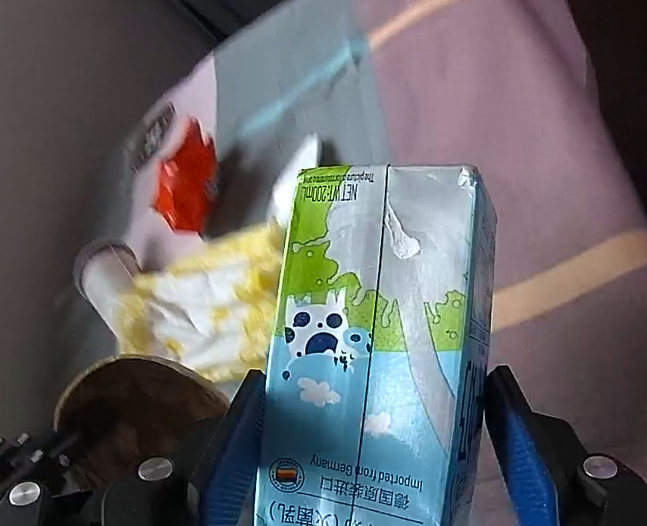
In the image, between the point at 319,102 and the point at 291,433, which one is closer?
the point at 291,433

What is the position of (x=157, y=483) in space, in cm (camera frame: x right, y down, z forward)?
(-3.1, 3.9, 7.3)

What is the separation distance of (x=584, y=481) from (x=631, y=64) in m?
0.914

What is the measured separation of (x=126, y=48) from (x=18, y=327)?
0.633 meters

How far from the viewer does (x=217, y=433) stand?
91mm

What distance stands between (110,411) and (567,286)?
0.214m

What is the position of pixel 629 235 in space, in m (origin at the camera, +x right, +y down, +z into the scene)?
(0.118, -0.011, 0.152)

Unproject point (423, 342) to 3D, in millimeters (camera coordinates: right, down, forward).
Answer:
(21, 17, 97)

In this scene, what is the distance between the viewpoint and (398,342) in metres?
0.099

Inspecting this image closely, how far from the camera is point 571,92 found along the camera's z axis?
7.44 inches

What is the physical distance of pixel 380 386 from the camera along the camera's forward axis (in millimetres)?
99

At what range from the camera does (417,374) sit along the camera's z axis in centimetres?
9.6

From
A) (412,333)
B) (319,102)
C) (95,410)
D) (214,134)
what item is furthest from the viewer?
(214,134)

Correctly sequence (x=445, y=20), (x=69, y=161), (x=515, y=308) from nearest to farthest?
(x=515, y=308) → (x=445, y=20) → (x=69, y=161)

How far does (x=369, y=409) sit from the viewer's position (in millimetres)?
98

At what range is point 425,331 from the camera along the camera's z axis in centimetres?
9.7

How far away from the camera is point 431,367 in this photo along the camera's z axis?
9.5cm

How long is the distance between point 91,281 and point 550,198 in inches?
12.67

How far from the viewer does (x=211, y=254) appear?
0.285 meters

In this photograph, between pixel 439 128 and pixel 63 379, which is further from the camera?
pixel 63 379

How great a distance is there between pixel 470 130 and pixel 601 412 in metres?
0.145

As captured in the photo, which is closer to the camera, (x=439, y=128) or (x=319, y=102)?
(x=439, y=128)

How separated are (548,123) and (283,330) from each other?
15.7 centimetres
